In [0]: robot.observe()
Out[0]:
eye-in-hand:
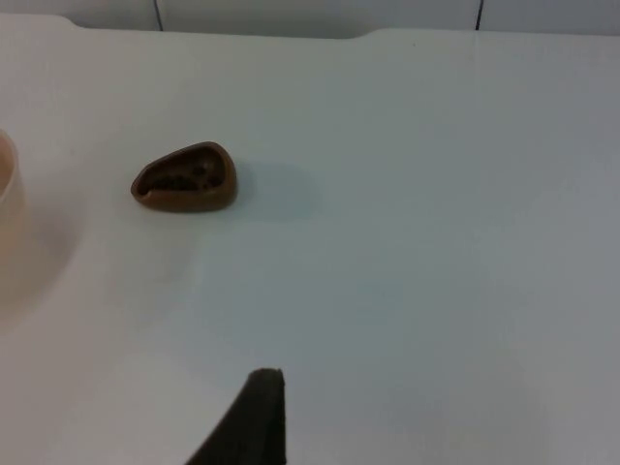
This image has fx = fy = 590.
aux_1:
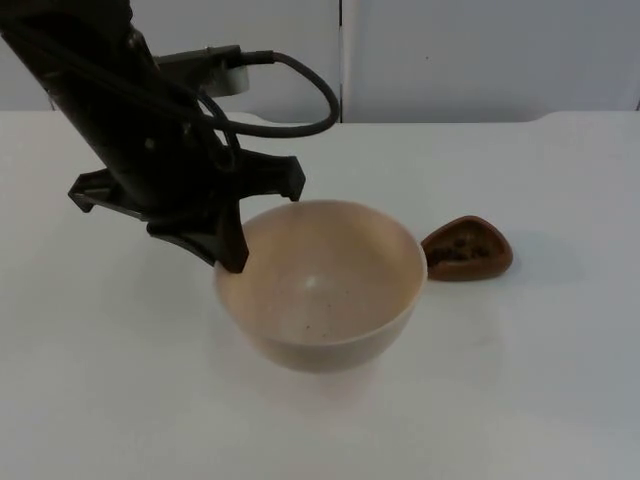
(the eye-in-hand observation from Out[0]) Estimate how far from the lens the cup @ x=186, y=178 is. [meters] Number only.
0.53

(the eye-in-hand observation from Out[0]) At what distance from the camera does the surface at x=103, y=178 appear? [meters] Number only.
0.57

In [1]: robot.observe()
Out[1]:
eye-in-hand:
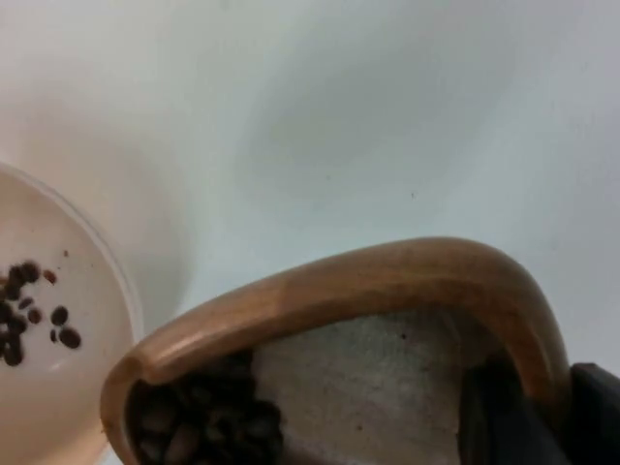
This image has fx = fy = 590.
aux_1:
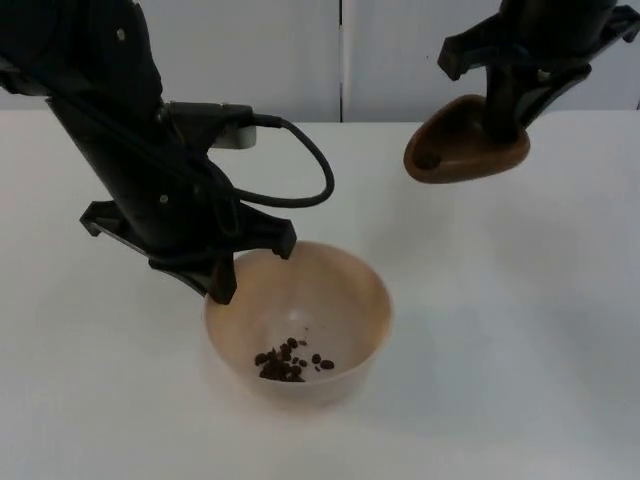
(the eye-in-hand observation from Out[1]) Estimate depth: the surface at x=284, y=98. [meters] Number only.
0.28

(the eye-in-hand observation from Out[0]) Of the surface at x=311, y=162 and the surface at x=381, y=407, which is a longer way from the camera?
surface at x=311, y=162

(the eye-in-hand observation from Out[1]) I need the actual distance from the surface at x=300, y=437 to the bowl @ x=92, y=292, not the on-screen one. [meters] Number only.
0.19

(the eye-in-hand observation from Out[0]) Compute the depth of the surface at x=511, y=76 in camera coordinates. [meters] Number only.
0.65

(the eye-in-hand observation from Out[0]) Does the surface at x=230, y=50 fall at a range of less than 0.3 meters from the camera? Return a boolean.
false

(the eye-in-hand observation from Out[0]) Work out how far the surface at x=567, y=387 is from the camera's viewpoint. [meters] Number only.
0.41

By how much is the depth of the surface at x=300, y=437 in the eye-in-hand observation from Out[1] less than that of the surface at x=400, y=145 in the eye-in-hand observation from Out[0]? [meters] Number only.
0.46

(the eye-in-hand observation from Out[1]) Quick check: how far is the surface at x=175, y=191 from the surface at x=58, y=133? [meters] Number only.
0.06

